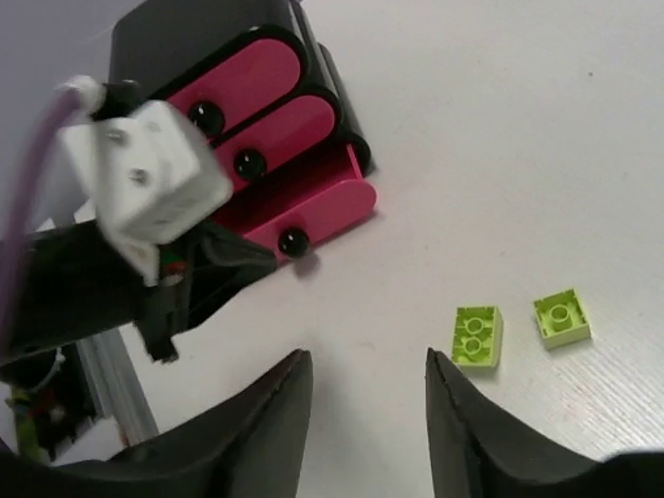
Input: To head to the round black knob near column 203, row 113, should the studded lime brick near column 477, row 333 move down or up in the image?
a. down
b. up
Output: b
Input: From what you can see, is the studded lime brick near column 477, row 333 narrow enough to fit between fingers opened to 0.8 in?
a. Yes
b. No
Output: b
Input: In the wrist camera image, does the studded lime brick near column 477, row 333 need to be moved right or left to be at the round black knob?
a. left
b. right
Output: a
